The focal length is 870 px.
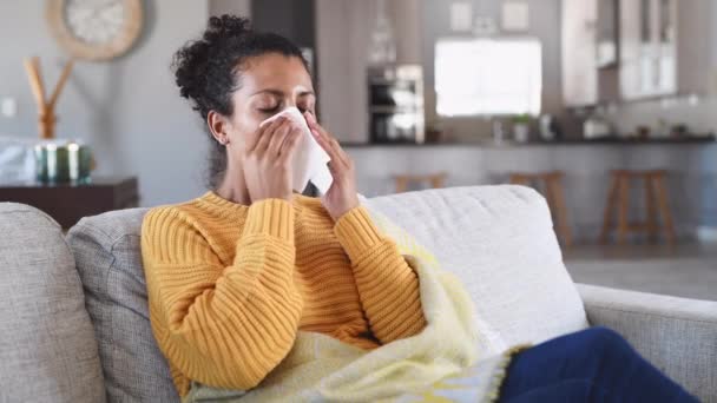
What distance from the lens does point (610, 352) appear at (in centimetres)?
106

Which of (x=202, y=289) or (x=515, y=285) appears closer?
(x=202, y=289)

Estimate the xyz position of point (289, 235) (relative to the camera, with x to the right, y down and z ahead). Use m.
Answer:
(-0.11, 0.05, 1.36)

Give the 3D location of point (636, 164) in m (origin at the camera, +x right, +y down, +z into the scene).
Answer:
(2.34, -0.31, 7.34)

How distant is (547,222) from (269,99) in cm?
83

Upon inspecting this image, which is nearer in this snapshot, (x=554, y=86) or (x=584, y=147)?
(x=584, y=147)

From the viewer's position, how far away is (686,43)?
691cm

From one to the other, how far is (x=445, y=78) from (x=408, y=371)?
30.9 ft

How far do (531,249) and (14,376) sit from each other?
3.61ft

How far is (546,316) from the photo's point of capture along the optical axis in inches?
71.4

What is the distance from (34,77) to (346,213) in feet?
16.2

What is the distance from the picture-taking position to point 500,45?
1056 centimetres

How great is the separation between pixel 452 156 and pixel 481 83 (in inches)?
142

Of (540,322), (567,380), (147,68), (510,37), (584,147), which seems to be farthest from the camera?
(510,37)

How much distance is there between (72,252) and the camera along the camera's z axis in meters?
1.43

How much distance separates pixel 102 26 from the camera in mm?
6082

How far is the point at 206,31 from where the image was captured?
1.67 metres

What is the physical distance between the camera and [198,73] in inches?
63.7

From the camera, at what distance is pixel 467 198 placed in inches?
77.9

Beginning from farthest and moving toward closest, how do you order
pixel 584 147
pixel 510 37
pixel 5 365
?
pixel 510 37
pixel 584 147
pixel 5 365

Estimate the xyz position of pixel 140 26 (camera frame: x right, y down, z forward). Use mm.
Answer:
(-1506, -1212, 6043)

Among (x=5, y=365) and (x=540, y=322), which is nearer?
(x=5, y=365)

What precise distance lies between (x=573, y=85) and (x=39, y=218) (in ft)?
29.8
